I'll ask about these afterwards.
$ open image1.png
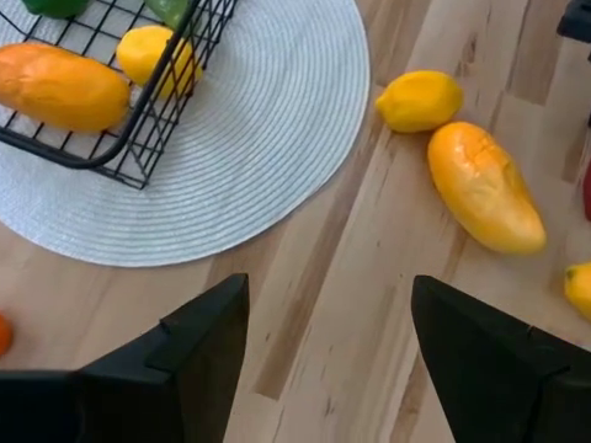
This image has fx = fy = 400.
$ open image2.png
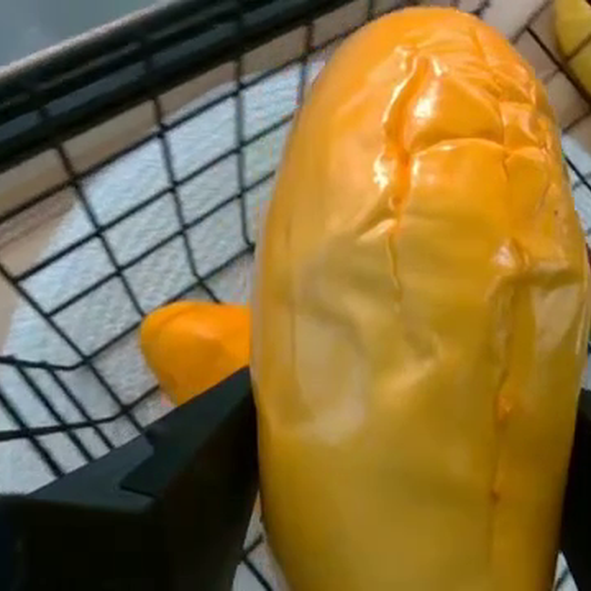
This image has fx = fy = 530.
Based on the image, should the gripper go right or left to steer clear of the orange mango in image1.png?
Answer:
Right.
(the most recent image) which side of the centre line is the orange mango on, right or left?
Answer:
Right.
